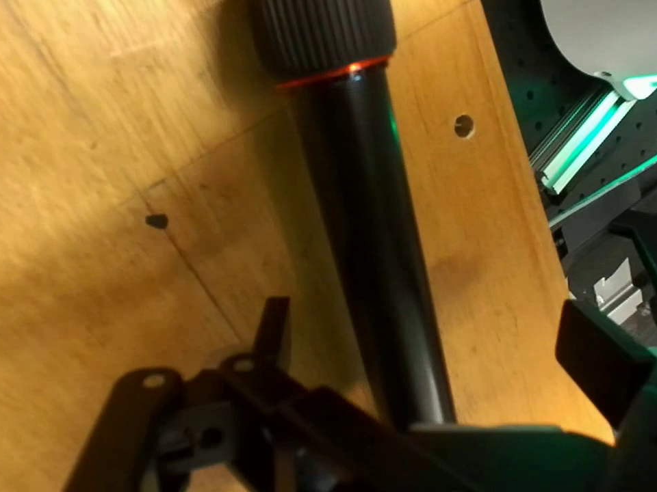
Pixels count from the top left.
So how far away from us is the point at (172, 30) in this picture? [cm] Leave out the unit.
14.9
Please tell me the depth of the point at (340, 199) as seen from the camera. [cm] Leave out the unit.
14.1
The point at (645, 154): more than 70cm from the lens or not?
No
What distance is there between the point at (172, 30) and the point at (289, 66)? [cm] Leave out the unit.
4.9
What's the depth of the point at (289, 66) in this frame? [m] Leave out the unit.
0.123
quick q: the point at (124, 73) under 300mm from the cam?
Yes
